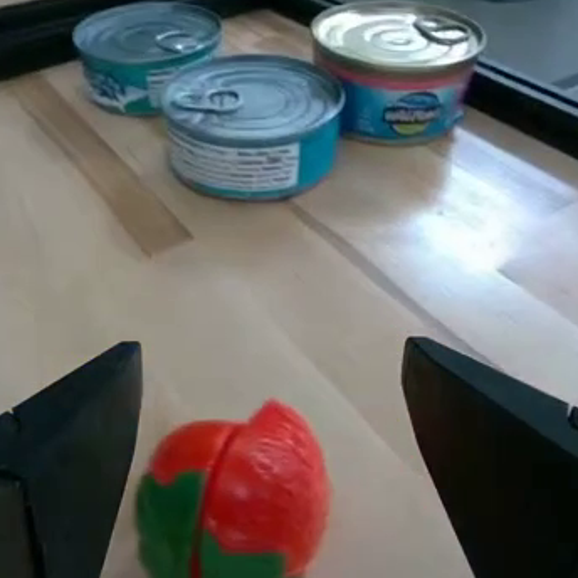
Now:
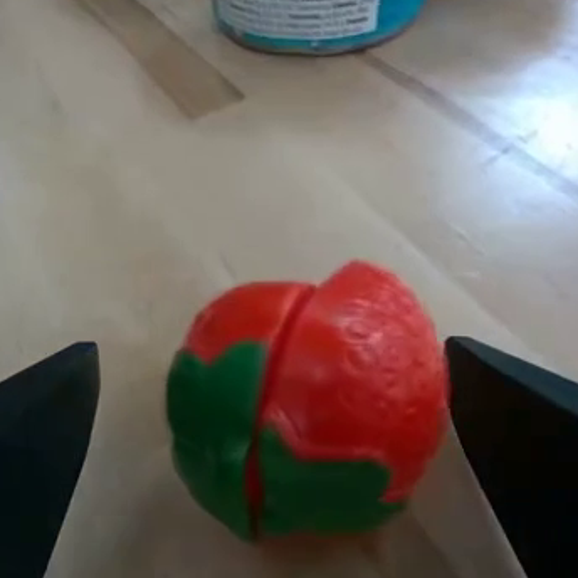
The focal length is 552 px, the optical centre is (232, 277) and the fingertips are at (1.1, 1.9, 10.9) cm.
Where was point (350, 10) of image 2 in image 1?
[275, 172]
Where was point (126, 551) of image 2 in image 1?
out of view
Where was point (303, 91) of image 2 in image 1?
[238, 233]
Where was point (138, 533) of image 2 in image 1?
out of view
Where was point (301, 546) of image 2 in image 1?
out of view
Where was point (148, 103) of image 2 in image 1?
[112, 238]
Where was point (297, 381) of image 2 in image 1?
[225, 498]
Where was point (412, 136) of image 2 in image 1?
[322, 277]
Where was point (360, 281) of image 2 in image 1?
[271, 422]
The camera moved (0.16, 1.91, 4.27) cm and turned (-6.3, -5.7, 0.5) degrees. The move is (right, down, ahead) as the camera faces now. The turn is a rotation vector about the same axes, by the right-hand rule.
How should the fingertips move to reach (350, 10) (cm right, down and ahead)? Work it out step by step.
Same point in image 1: (275, 172)
Lens distortion: small
Corrected for the turn = (275, 172) rotated by (6.3, 5.7, -0.5) degrees = (332, 105)
Shift in y = 105 - 10 = 95 px
Pixels from centre = 105 - 277 = -172 px
Depth = (focal length · move down - pixels from centre · move ahead) / shift = (552 · 1.91 - (-172) · 4.27) / 95 = (1054.32 - (-734.44)) / 95 = 1788.76 / 95 = 18.8 cm
Right of the camera = (x - centre x) · depth / focal length = (350 - 232) · 18.8 / 552 = 4.0 cm
Down from the camera = (y - centre y) · depth / focal length = (10 - 277) · 18.8 / 552 = -9.1 cm
Offset = (right, down, depth) - fingertips = (4.0, -9.1, 18.8) - (1.1, 1.9, 10.9) = (2.9, -11.0, 7.9) cm
Between the fingers? no
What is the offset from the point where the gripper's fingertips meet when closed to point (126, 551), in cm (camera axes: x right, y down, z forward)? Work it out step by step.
Same point in image 1: out of view, so can't triangulate
Estimated depth ≈ 10.1 cm
Right of the camera = (x - centre x) · depth / focal length = (126 - 232) · 10.1 / 552 = -1.9 cm
Down from the camera = (y - centre y) · depth / focal length = (551 - 277) · 10.1 / 552 = 5.0 cm
Offset = (right, down, depth) - fingertips = (-1.9, 5.0, 10.1) - (1.1, 1.9, 10.9) = (-3.0, 3.1, -0.8) cm
Between the fingers? no
